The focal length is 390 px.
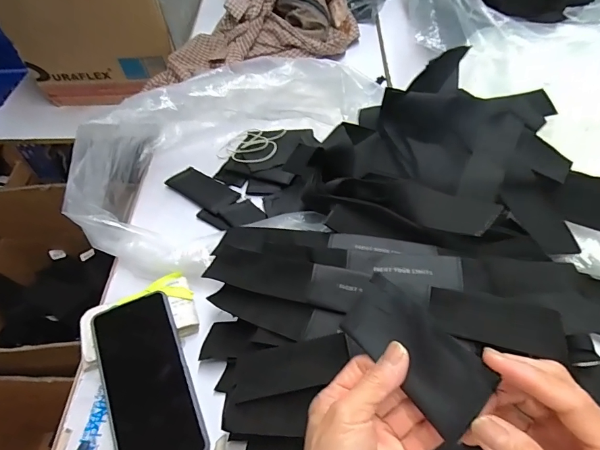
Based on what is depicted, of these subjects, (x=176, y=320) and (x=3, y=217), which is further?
(x=3, y=217)

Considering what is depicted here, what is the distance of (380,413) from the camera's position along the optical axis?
0.872 ft

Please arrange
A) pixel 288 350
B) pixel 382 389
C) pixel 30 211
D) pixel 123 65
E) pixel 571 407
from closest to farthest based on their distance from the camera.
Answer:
pixel 571 407, pixel 382 389, pixel 288 350, pixel 123 65, pixel 30 211

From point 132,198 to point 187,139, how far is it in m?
0.129

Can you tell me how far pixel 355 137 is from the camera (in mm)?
509

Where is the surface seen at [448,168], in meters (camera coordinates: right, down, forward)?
(0.158, -0.060, 0.420)

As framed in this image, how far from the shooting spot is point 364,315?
28.0 cm

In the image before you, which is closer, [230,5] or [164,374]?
[164,374]

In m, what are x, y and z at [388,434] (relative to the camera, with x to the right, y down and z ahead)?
(0.058, 0.137, 0.258)

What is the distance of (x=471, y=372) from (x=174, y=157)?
0.510 metres

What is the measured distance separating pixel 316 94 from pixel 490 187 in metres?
0.255

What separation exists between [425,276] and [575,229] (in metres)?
0.186

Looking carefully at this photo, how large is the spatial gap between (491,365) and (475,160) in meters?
0.261

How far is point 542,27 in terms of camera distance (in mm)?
488

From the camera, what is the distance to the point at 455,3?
0.527 metres

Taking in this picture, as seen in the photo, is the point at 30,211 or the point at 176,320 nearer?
the point at 176,320

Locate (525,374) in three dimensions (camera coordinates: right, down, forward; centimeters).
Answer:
(11.9, 7.9, 20.8)

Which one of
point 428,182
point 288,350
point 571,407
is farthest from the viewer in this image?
point 428,182

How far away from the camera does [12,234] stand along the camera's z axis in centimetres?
97.9

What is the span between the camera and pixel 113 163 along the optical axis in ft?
1.679

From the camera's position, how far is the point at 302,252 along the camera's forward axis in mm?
374

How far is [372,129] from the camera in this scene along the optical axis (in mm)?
510

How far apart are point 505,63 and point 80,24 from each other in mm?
789
